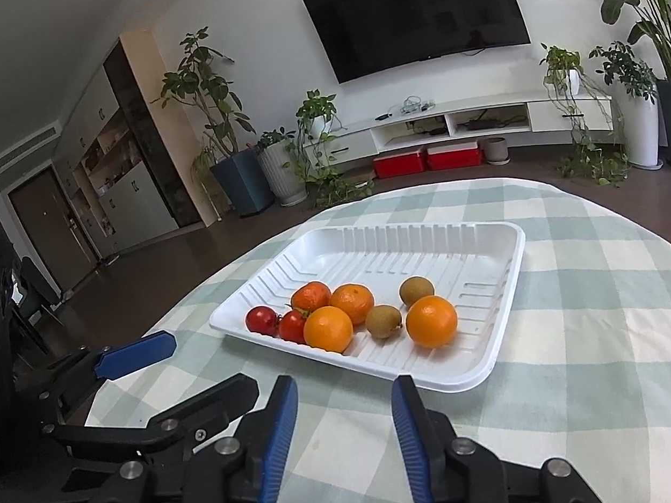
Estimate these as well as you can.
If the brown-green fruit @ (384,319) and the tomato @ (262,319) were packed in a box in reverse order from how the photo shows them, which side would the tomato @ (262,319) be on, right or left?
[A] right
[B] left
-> [A]
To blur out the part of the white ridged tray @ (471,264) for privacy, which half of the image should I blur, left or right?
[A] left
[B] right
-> [B]
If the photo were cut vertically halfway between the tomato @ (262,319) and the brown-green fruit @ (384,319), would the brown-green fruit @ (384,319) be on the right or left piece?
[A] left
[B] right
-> [B]
